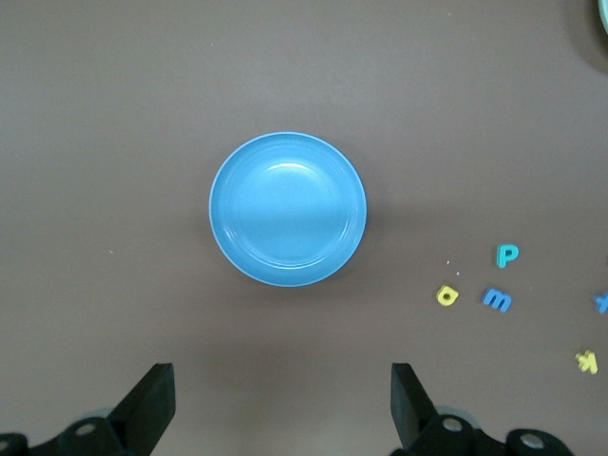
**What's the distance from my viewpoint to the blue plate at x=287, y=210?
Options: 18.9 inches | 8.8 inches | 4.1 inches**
18.9 inches

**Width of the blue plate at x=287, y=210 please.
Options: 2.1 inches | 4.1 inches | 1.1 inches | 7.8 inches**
7.8 inches

